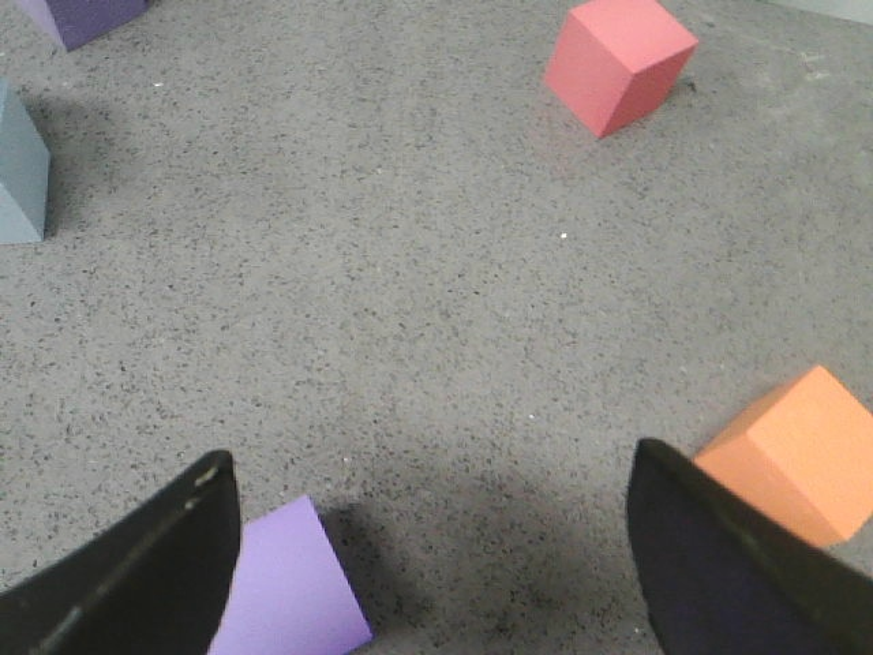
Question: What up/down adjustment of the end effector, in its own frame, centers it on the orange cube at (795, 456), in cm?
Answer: Down by 9.7 centimeters

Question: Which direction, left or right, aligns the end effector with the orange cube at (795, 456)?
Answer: Right

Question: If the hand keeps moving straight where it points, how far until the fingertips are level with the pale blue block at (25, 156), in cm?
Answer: 25.8 centimeters

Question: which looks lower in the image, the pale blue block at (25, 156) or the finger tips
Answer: The finger tips

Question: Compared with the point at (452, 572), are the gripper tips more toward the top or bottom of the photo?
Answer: Top

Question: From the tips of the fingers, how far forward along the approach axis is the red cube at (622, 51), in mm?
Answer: 346 millimeters

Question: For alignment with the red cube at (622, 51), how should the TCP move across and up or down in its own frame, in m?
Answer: Right by 0.111 meters and up by 0.075 meters

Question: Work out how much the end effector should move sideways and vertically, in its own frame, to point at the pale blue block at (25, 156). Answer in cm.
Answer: Left by 21.6 centimeters and up by 2.3 centimeters

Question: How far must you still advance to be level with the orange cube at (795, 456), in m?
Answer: 0.166 meters

